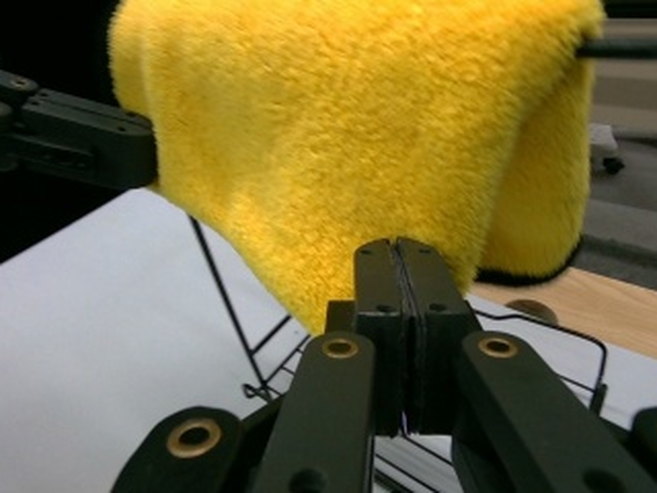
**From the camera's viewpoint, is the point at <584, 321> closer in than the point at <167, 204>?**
Yes.

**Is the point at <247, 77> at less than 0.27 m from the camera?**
Yes.

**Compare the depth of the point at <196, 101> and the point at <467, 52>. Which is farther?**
The point at <196, 101>.

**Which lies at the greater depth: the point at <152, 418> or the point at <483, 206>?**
The point at <152, 418>.

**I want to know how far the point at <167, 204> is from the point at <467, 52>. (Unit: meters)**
About 0.563 m.

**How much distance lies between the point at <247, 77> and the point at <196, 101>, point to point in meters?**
About 0.025 m.

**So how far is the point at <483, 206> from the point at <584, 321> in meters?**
About 0.316 m.

